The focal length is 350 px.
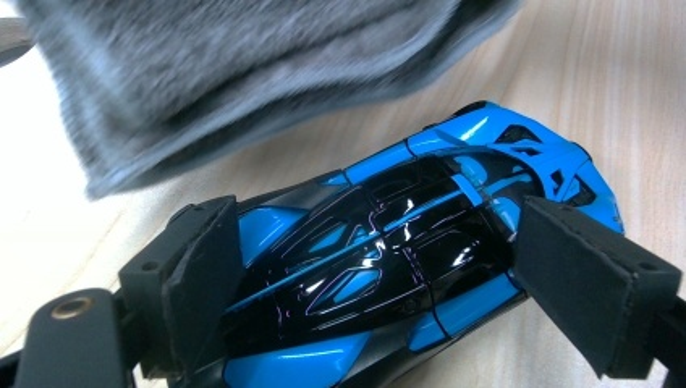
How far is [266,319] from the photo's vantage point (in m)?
0.084

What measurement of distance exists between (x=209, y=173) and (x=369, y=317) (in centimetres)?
9.3

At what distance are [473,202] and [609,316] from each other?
0.049 m

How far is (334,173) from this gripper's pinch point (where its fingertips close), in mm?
20

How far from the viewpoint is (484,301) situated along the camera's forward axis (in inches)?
4.04

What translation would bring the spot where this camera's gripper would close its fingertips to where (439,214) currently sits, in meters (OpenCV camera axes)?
(0.020, -0.001, -0.007)

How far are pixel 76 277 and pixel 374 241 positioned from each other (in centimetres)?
11.0

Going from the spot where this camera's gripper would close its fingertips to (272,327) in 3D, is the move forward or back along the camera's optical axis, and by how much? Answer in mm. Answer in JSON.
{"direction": "back", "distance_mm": 28}

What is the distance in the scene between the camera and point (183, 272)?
0.063 m

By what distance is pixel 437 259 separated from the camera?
4.01 inches

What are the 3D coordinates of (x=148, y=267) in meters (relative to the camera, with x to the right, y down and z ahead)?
(-0.035, 0.013, 0.062)

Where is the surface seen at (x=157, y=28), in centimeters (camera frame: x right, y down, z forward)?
(-4.9, -4.4, 9.2)

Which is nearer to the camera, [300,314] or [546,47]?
[300,314]

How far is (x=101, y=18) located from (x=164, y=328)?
8.2cm

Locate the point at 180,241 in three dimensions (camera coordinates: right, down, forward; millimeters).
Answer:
(-32, 9, 68)

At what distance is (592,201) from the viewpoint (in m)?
0.100

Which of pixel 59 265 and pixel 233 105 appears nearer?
pixel 233 105

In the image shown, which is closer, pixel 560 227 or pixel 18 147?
pixel 560 227

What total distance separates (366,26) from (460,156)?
52mm

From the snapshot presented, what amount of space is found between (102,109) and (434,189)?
0.100 metres

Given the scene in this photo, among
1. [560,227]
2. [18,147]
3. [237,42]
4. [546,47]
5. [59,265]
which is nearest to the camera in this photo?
[560,227]

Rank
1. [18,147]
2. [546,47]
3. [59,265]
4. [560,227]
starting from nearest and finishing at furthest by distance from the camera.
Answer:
[560,227] → [59,265] → [18,147] → [546,47]

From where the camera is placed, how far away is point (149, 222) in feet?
0.452

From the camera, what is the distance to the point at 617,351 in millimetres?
61

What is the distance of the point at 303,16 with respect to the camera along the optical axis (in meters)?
0.097

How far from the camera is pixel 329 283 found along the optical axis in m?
0.097

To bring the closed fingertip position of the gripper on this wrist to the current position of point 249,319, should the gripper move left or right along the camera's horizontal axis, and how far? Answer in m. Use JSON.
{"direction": "left", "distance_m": 0.031}
